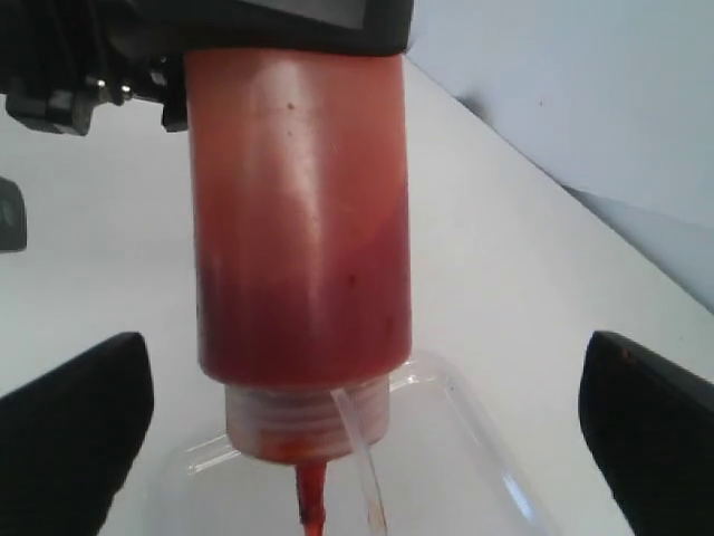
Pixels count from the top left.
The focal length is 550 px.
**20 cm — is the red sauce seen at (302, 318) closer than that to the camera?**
yes

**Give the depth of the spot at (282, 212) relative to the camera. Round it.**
11 cm

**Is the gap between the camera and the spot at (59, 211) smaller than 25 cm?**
no

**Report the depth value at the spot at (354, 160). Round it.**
11 cm

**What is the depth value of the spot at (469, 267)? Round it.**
43 cm

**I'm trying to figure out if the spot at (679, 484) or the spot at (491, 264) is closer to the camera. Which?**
the spot at (679, 484)

